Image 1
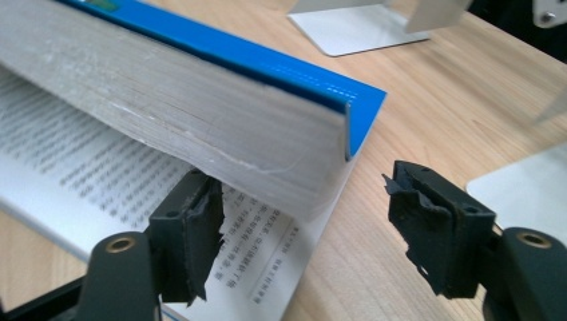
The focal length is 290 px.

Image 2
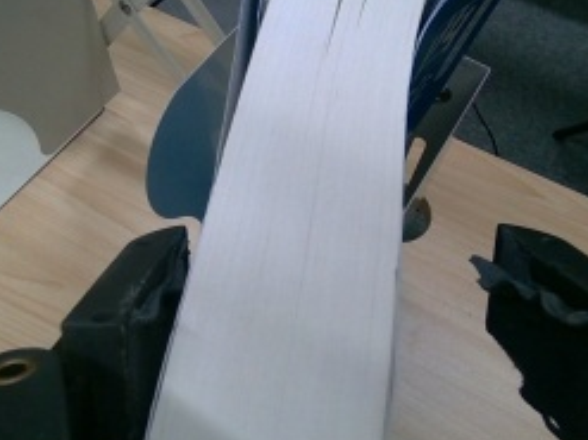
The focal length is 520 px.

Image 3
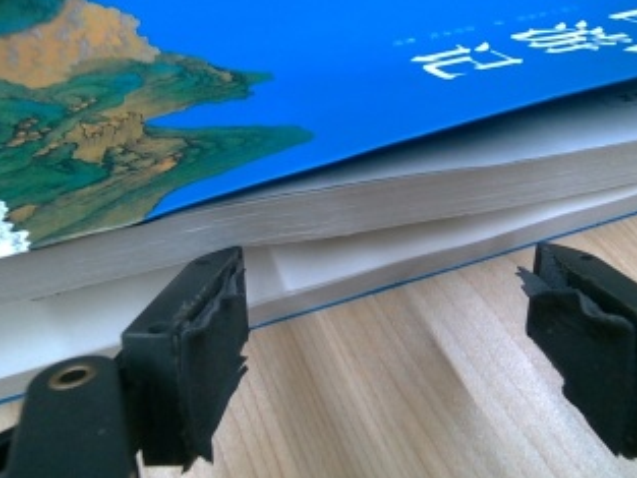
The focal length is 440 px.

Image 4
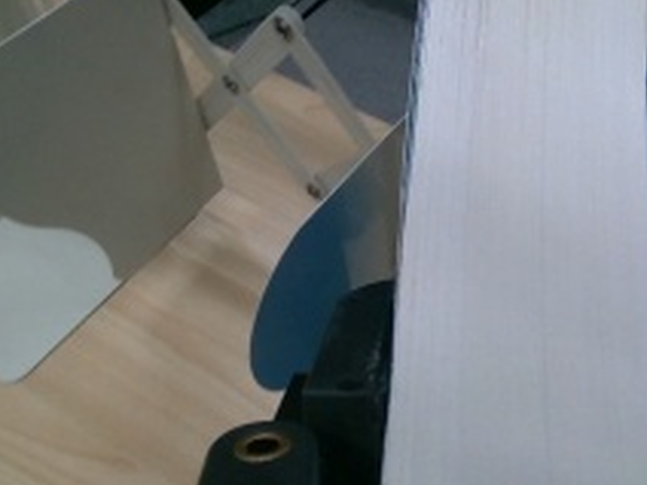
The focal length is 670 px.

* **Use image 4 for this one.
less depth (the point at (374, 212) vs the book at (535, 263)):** The book at (535, 263).
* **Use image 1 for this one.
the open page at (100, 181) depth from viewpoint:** 15.9cm.
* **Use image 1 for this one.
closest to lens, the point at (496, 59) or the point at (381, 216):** The point at (381, 216).
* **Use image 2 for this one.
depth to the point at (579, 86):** 134.8cm.
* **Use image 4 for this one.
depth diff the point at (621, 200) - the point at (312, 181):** -24.9cm.
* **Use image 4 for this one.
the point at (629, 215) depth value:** 7.6cm.
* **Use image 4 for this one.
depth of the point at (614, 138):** 8.0cm.
